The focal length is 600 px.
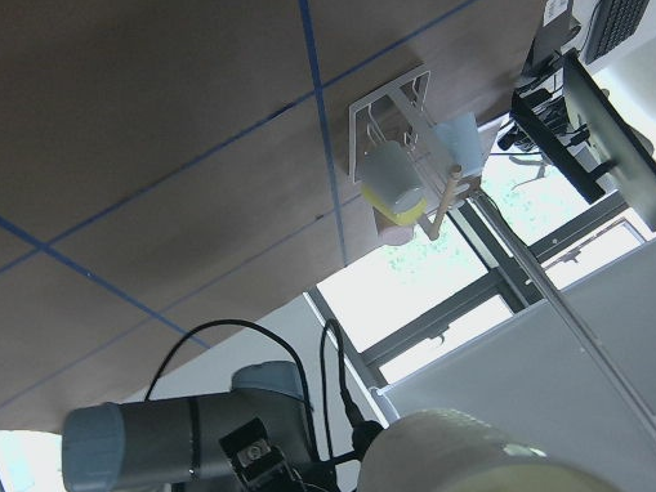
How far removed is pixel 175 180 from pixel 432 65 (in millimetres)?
412

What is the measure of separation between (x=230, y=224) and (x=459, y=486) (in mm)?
777

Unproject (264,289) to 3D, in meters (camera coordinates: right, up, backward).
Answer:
(-0.139, -0.095, -1.312)

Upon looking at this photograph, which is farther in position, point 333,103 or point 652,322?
point 652,322

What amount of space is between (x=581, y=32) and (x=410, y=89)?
0.681 meters

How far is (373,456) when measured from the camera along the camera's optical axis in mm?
235

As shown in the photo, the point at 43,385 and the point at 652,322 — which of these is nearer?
the point at 43,385

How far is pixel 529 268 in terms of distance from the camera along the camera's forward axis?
147.3cm

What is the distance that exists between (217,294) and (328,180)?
34.1 cm

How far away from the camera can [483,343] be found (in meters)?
2.597

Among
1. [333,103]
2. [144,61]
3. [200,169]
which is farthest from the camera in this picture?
[333,103]

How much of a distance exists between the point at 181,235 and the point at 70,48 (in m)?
0.413

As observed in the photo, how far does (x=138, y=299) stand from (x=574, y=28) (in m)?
0.976

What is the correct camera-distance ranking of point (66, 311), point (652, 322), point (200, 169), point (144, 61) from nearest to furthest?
point (144, 61) < point (200, 169) < point (66, 311) < point (652, 322)

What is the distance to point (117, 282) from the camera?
91.2cm

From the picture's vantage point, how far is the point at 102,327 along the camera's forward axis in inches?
39.87

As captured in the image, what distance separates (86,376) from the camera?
3.825 feet

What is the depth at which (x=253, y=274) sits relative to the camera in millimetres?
1203

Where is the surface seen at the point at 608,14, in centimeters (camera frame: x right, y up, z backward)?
(61.5, 50.6, -133.3)

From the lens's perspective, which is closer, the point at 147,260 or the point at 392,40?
the point at 392,40

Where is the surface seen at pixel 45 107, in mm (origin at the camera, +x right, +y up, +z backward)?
(-258, 127, -551)

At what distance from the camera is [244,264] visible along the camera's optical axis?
44.55 inches

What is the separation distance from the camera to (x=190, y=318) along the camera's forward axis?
3.979ft
